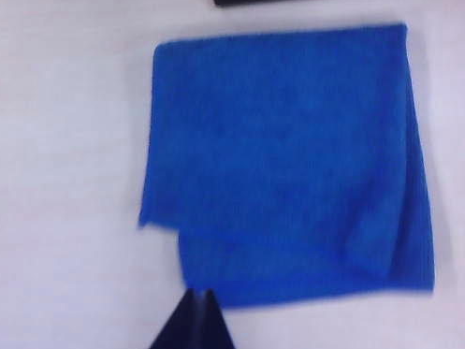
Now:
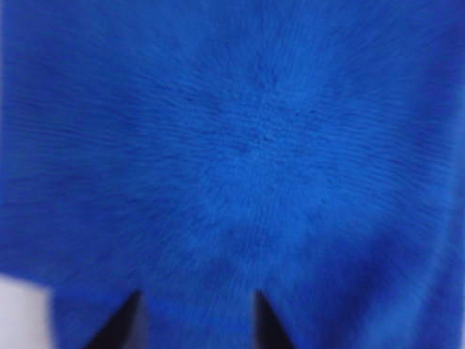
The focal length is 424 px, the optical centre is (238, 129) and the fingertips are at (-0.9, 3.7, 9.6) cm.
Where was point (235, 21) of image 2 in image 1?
[272, 68]
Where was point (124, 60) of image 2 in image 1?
[217, 95]
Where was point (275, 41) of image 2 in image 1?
[294, 76]
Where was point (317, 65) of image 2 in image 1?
[318, 86]
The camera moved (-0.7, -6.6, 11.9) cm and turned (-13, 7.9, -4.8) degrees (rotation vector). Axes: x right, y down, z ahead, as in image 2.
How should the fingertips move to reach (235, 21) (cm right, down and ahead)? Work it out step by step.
Same point in image 1: (272, 68)
Lens distortion: small
Corrected for the turn = (272, 68) rotated by (13, -7.9, 4.8) degrees = (223, -34)
Shift in y = -34 − 21 = -55 px
Pixels from centre = -34 − 129 = -163 px
Depth = (focal length × move down − pixels from centre × move ahead) ÷ shift = (424 × (-6.6) − (-163) × 11.9) ÷ (-55) = (-2798.4 − (-1939.7)) ÷ (-55) = -858.7 ÷ (-55) = 15.6 cm
Right of the camera = (x − centre x) × depth ÷ focal length = (235 − 238) × 15.6 ÷ 424 = -0.1 cm
Down from the camera = (y − centre y) × depth ÷ focal length = (21 − 129) × 15.6 ÷ 424 = -4.0 cm
Offset = (right, down, depth) − fingertips = (-0.1, -4.0, 15.6) − (-0.9, 3.7, 9.6) = (0.8, -7.7, 6.0) cm
Would the fingertips close on that exact spot? no
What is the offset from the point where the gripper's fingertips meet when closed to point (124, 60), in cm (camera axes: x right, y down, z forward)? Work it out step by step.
Same point in image 1: (217, 95)
Lens distortion: small
Corrected for the turn = (217, 95) rotated by (13, -7.9, 4.8) degrees = (162, -11)
Shift in y = -11 − 60 = -71 px
Pixels from centre = -11 − 129 = -140 px
Depth = (focal length × move down − pixels from centre × move ahead) ÷ shift = (424 × (-6.6) − (-140) × 11.9) ÷ (-71) = (-2798.4 − (-1666)) ÷ (-71) = -1132.4 ÷ (-71) = 15.9 cm
Right of the camera = (x − centre x) × depth ÷ focal length = (124 − 238) × 15.9 ÷ 424 = -4.3 cm
Down from the camera = (y − centre y) × depth ÷ focal length = (60 − 129) × 15.9 ÷ 424 = -2.6 cm
Offset = (right, down, depth) − fingertips = (-4.3, -2.6, 15.9) − (-0.9, 3.7, 9.6) = (-3.4, -6.3, 6.3) cm
Would the fingertips close on that exact spot? no
